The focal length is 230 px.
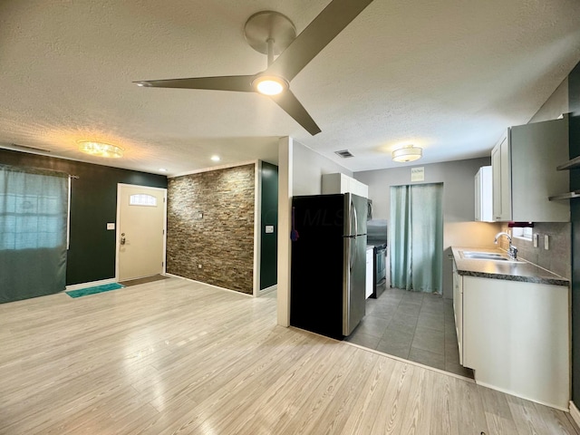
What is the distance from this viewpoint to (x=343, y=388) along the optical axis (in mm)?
1929

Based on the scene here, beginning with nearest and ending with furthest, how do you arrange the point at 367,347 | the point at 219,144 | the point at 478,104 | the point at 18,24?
the point at 18,24
the point at 478,104
the point at 367,347
the point at 219,144

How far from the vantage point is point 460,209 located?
4.05 meters

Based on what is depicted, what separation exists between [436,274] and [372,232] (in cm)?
138

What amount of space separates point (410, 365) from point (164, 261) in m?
5.56

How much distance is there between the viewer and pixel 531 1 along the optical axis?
1.12 m

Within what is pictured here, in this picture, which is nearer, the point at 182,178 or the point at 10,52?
the point at 10,52

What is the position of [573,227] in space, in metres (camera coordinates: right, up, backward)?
(2.04, -0.07, -1.67)

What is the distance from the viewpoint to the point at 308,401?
1777 mm

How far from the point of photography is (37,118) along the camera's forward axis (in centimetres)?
250

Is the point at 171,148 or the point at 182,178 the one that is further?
the point at 182,178

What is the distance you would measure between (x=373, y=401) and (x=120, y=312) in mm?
3545

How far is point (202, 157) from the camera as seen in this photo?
13.4 ft

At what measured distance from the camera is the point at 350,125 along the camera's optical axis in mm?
2631

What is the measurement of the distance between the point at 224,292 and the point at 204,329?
1583 millimetres

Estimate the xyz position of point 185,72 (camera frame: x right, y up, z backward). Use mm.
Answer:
(-756, 1051, -1671)

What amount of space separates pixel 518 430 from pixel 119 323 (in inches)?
160

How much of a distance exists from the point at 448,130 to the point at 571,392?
253 centimetres

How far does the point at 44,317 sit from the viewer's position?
3195mm

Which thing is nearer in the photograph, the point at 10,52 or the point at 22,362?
the point at 10,52

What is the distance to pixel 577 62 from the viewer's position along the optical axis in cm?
154

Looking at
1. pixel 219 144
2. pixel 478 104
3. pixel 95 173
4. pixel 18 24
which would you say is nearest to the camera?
pixel 18 24

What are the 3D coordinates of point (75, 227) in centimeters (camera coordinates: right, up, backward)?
(-414, -18, -447)
